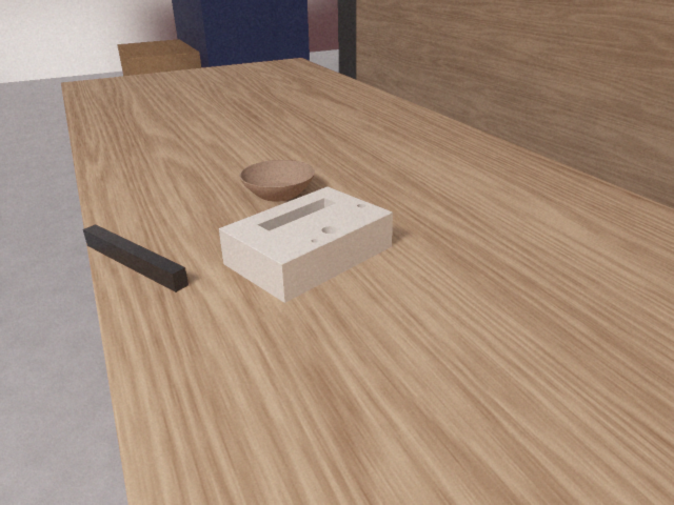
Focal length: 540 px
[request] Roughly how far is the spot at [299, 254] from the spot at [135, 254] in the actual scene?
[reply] About 14.2 cm
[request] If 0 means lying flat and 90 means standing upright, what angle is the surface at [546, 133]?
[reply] About 90°
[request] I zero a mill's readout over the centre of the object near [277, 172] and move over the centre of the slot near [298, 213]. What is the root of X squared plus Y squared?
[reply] About 12.7 cm
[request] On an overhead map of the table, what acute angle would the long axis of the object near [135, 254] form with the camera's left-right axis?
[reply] About 38°
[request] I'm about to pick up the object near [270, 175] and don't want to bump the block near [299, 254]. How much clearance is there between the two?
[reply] About 4.5 cm
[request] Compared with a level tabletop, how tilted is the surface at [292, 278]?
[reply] About 90°
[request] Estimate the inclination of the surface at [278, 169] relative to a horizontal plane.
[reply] About 54°
